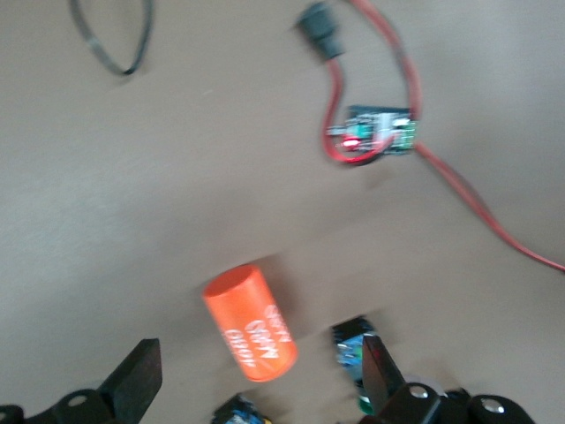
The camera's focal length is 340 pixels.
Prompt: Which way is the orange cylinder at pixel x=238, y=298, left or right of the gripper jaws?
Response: left

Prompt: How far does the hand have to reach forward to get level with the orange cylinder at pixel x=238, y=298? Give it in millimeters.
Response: approx. 84 mm

